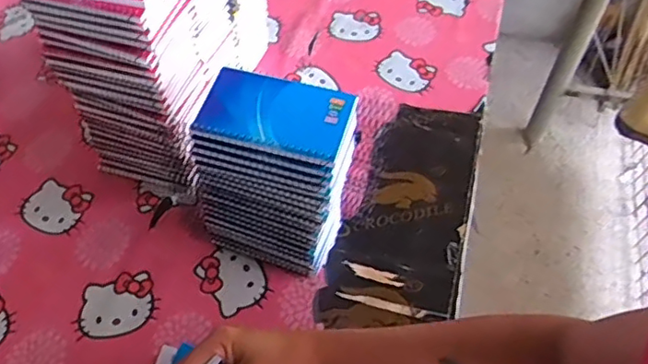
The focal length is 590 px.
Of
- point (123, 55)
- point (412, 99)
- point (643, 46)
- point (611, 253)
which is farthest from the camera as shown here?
point (643, 46)

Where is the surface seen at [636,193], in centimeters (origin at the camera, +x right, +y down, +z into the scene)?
(105.5, 3.6, 209.6)

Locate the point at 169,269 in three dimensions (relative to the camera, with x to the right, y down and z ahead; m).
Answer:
(-0.183, 0.103, 0.688)

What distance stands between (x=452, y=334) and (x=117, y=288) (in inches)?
14.90

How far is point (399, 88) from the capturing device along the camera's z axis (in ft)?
2.937

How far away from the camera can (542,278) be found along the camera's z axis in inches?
70.66

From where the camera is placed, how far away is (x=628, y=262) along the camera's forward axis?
1.905 metres

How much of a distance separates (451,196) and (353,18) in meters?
0.370

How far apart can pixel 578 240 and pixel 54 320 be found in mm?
1696

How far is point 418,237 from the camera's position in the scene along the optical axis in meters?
0.735

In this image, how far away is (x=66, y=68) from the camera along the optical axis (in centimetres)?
60.5

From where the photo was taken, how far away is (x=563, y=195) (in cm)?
203.6

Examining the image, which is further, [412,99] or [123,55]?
[412,99]

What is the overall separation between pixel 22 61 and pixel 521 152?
1.742 meters

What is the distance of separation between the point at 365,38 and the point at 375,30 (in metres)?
0.023

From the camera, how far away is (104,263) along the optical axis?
68.6 centimetres

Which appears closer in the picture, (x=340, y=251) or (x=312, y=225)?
(x=312, y=225)

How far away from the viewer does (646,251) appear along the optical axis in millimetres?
1906

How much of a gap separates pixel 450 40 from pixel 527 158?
1310mm

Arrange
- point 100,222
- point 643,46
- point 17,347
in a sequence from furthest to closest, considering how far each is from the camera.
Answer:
point 643,46 → point 100,222 → point 17,347

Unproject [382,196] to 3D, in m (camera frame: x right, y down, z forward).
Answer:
(0.074, 0.018, 0.761)

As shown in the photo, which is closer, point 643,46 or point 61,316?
point 61,316

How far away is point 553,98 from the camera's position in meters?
2.146
